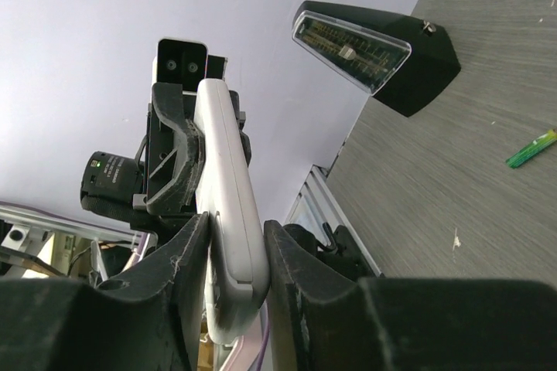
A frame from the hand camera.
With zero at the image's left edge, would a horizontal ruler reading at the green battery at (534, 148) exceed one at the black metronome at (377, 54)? Yes.
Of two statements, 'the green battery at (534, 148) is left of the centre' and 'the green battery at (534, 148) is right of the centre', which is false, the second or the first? The first.
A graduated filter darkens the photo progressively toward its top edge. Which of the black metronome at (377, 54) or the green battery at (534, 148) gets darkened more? The black metronome.
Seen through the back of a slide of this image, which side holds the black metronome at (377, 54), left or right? Left.
